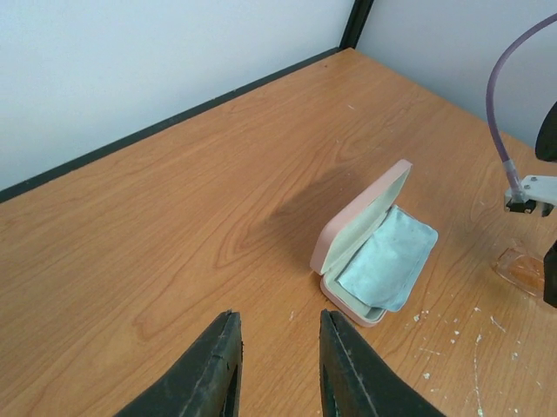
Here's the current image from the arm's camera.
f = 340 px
**check: width of the pale blue cloth < 0.1 meters? Reply YES or NO.**
YES.

**What distance is the pink case from the camera at (m)?**
0.335 meters.

**How far apart are the pink case located at column 352, row 226 and the pale blue cloth located at column 384, row 269 in real space, point to point (m)?**
0.078 meters.

